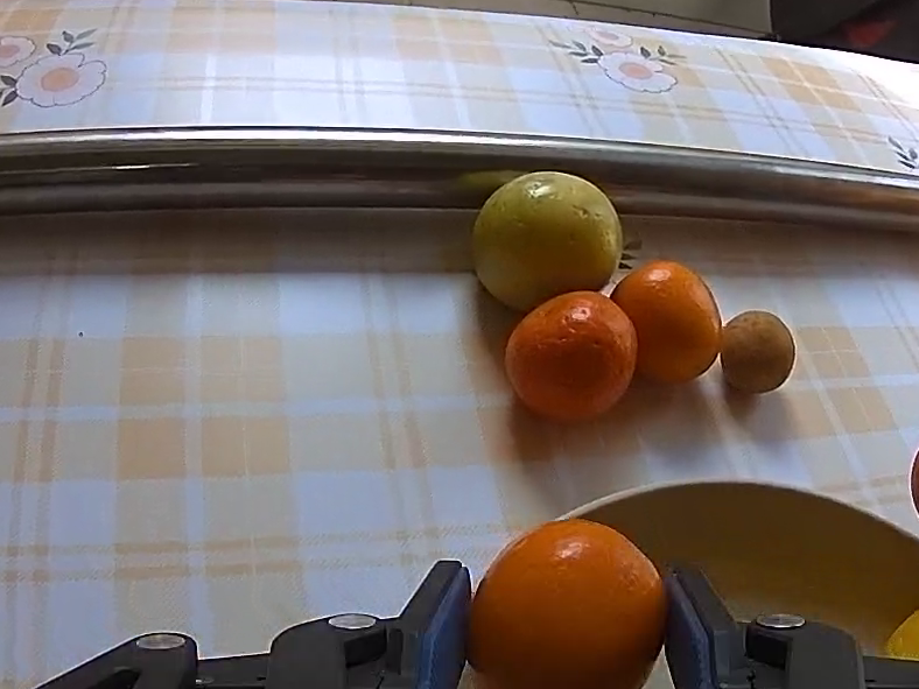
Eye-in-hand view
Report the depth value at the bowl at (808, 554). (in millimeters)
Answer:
233 mm.
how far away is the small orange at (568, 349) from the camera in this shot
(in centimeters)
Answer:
24.1 cm.
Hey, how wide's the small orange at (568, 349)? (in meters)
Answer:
0.038 m.
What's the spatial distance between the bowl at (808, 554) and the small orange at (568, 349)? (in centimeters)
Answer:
8.8 cm.
